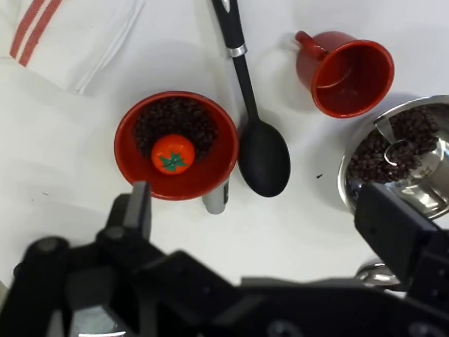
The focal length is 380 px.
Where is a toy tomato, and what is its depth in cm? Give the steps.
Pixel: (173, 150)
Edge pixels: (151, 154), (194, 154)
Size in the image = 194 - 151 = 43 px
Real size: about 6.0 cm
Depth = focal length * real size / size in the image = 380 * 6.0 / 43 = 53.0 cm
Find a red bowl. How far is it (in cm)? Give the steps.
Pixel: (184, 186)
Edge pixels: (114, 145), (238, 145)
Size in the image = 238 - 114 = 124 px
Real size: about 16.7 cm
Depth = focal length * real size / size in the image = 380 * 16.7 / 124 = 51.2 cm
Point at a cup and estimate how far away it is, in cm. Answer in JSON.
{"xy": [344, 65], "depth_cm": 46.4}
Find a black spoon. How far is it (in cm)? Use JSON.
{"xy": [264, 158], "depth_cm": 53.5}
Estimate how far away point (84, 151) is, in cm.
56.8
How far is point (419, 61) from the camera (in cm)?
50.1
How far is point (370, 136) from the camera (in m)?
0.461
